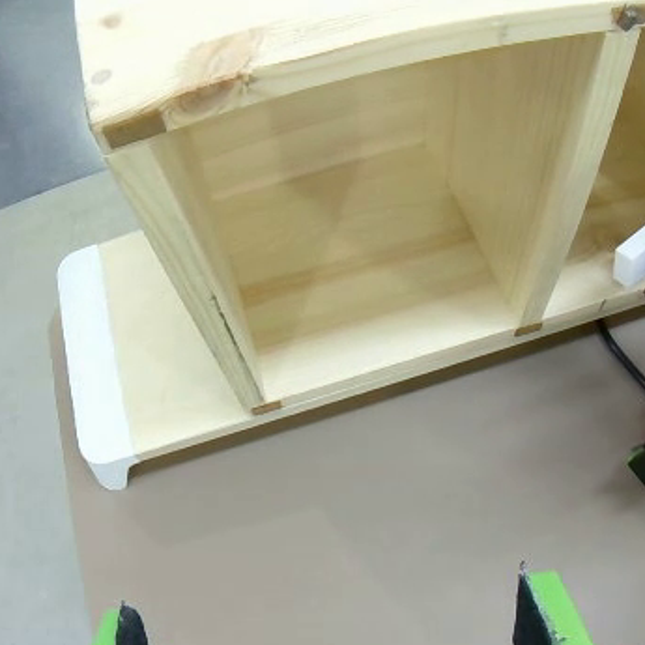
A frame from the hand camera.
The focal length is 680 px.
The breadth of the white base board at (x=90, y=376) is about 38 mm.
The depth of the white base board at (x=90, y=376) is 504 mm.
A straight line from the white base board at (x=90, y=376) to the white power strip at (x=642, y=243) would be 393 mm long.
